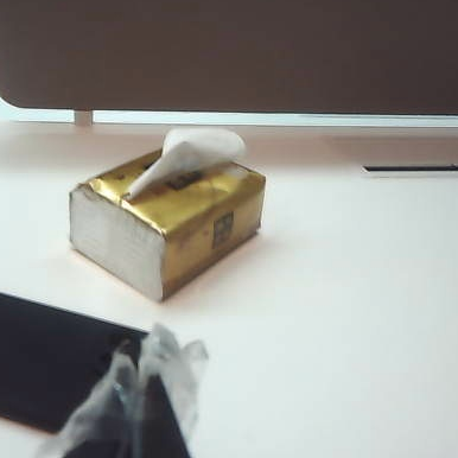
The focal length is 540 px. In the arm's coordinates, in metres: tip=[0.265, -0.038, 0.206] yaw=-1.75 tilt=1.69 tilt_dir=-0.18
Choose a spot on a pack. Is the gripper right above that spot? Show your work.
Pack: at (169, 222)
Where the gripper would land: below the image
Error right in the image ~ -0.002 m
Error up in the image ~ 0.261 m
Image right, in the arm's axes = (cos(yaw), sin(yaw)) = (cos(-1.75), sin(-1.75)) = (-0.178, -0.984)
Image up, in the arm's axes = (-sin(yaw), cos(yaw)) = (0.984, -0.178)
Move = error right * image right + error up * image up = -0.002 * (-0.178, -0.984) + 0.261 * (0.984, -0.178) = (0.257, -0.044) m
Target = tip + move = (0.265, -0.038) + (0.257, -0.044) = (0.522, -0.082) m
Distance to move = sqrt(0.257**2 + (-0.044)**2) = 0.261 m
Lined up (within 0.02 m)? 0.261 >= 0.02, so no
